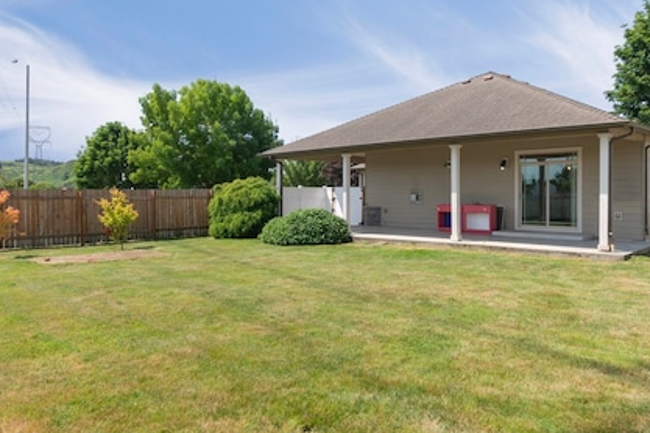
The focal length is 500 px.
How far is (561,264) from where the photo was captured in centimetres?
902

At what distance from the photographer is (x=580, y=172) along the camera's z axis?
12.0 m

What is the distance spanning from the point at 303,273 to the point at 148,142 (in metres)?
27.8

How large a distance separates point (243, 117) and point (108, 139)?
1504 cm

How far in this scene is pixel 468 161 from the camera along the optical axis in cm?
1394

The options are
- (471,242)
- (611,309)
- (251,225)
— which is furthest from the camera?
(251,225)

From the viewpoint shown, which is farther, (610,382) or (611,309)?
(611,309)

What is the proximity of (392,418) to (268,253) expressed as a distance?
840 cm

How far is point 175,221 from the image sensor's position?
52.8 feet

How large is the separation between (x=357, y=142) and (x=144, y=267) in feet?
21.9

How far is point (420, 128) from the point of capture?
42.2 feet

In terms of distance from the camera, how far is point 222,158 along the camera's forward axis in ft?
96.6

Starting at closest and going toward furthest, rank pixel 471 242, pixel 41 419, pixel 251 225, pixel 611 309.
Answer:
pixel 41 419, pixel 611 309, pixel 471 242, pixel 251 225

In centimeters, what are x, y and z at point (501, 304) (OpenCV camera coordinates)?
(208, 103, 585)

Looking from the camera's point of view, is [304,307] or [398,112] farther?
[398,112]

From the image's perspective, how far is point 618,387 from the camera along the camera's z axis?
3398 millimetres

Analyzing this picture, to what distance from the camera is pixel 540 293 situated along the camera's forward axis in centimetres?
648

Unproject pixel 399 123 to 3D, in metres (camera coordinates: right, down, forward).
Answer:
(2.17, -2.69, 14.10)

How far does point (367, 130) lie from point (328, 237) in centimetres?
372

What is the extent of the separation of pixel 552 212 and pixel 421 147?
3.77 m

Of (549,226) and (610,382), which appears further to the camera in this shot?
(549,226)

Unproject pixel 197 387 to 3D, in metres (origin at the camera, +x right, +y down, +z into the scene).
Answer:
(-0.86, 1.15, 3.46)

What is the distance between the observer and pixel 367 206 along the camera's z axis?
1643cm
